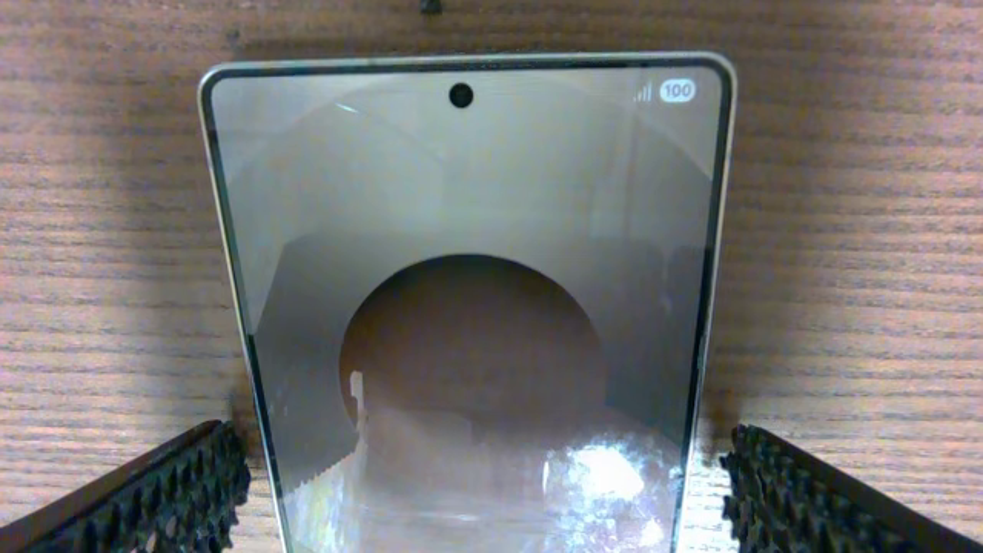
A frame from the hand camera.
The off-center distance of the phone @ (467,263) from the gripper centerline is 0.3 cm left.
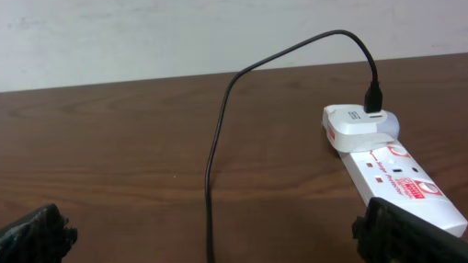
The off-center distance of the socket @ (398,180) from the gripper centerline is 18.3 cm right.
